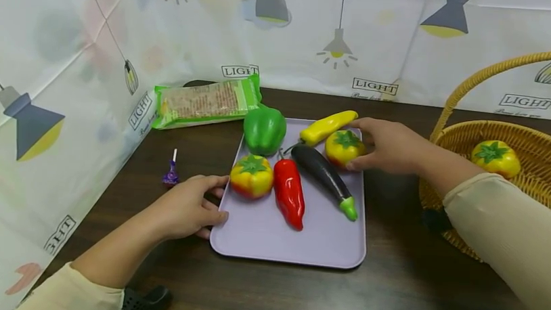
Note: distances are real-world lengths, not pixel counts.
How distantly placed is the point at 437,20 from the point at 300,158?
0.333m

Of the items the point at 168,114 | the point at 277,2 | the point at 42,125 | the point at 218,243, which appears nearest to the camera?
the point at 42,125

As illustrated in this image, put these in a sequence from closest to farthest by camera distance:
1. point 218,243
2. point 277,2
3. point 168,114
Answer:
point 218,243 < point 277,2 < point 168,114

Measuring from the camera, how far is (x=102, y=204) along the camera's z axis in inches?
21.79

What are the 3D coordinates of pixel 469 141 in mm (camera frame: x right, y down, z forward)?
(324, -25, 536)

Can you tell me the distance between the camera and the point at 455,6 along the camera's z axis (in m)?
0.479

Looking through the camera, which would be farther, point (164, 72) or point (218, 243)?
point (164, 72)

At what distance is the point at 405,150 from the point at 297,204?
17.9cm

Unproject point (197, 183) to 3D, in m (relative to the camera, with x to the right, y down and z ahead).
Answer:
(-0.109, 0.043, 0.479)

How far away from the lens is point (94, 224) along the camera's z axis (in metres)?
0.544

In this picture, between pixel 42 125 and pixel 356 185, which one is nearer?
pixel 42 125

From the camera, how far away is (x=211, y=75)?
747mm

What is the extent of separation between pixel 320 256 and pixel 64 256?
14.44 inches

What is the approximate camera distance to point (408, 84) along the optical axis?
25.21 inches

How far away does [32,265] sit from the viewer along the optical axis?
46.5 centimetres

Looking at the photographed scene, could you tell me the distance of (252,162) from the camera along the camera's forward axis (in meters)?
0.511

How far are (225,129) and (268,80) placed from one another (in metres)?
0.161

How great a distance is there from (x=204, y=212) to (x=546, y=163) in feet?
1.737

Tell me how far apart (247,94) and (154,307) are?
436 millimetres

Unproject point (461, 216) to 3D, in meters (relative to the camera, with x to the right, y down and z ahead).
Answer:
(0.189, 0.069, 0.332)

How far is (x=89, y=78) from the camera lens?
1.534ft

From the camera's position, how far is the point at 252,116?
22.42 inches

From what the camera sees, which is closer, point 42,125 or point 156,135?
point 42,125
